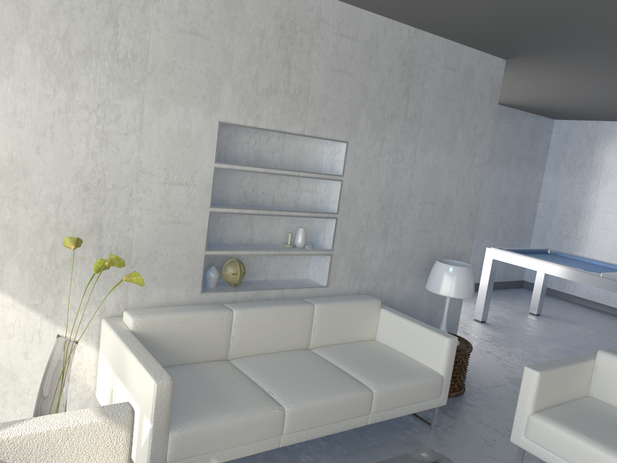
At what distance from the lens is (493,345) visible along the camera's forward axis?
5.08 metres

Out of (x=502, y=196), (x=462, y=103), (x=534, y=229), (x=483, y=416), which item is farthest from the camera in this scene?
(x=534, y=229)

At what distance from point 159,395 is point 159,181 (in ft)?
3.82

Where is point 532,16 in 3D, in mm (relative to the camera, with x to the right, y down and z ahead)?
(1284, -1229, 3058)

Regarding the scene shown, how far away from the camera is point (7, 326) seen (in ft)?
8.33

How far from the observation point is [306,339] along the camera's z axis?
3.32 metres

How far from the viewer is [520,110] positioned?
281 inches

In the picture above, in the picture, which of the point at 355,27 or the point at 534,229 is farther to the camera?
the point at 534,229

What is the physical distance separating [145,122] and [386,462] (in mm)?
2040

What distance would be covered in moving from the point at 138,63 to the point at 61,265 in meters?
1.07

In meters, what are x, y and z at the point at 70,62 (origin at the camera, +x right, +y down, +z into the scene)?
(-1.10, -0.78, 2.47)

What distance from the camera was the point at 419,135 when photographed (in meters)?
3.87

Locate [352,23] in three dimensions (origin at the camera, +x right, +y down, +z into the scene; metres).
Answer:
(0.28, -1.30, 3.34)

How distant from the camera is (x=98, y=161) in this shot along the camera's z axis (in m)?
2.63

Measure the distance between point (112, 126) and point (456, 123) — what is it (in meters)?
2.56

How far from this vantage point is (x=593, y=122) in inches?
285

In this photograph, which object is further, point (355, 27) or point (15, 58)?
point (355, 27)

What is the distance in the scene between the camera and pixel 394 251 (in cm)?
395

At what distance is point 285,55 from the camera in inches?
123

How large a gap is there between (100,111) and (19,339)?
1.17 m

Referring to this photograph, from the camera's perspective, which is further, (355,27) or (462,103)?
(462,103)

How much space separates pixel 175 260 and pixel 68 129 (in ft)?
2.86

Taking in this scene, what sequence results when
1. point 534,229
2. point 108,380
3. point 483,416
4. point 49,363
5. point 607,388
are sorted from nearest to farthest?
1. point 49,363
2. point 108,380
3. point 607,388
4. point 483,416
5. point 534,229
